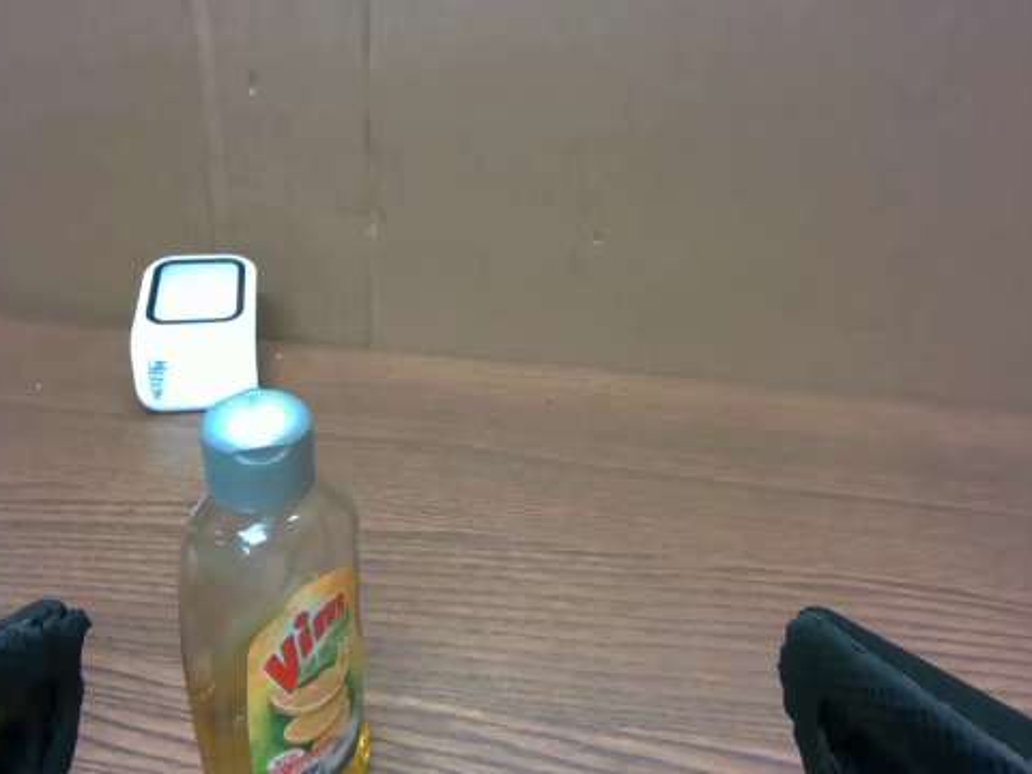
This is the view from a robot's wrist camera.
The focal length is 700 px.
1. In a 1x2 grid whose cells are indexed by increasing x, which cell contains the bottle at pixel <267, 568>, column 1 or column 0?
column 0
2. With depth measured from the camera, does `depth(the bottle at pixel <267, 568>) > depth(the white barcode scanner)` hold?
no
3. If the camera were focused on the white barcode scanner, would switching to the bottle at pixel <267, 568> mean focusing nearer?
yes
